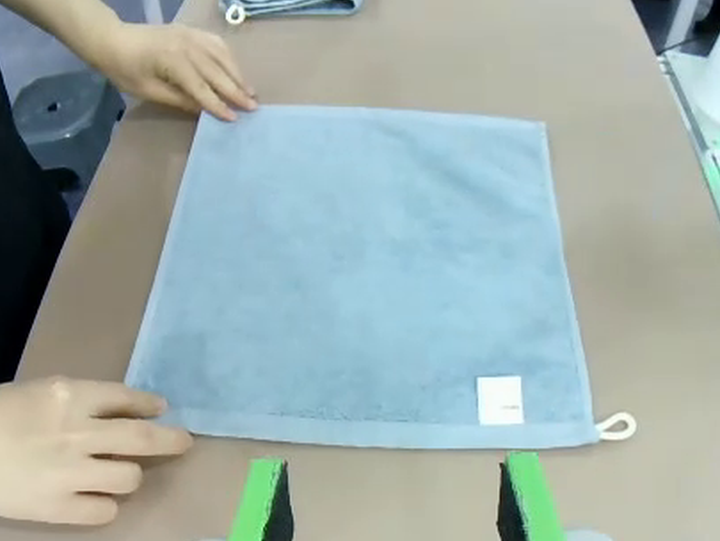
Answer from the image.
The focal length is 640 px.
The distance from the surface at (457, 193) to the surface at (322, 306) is 0.17 metres.
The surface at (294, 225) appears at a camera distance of 0.54 metres.
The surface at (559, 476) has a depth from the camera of 0.41 metres.
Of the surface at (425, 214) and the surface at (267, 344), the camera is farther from the surface at (425, 214).
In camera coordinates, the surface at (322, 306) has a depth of 0.49 metres.
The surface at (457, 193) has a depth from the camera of 0.56 metres.
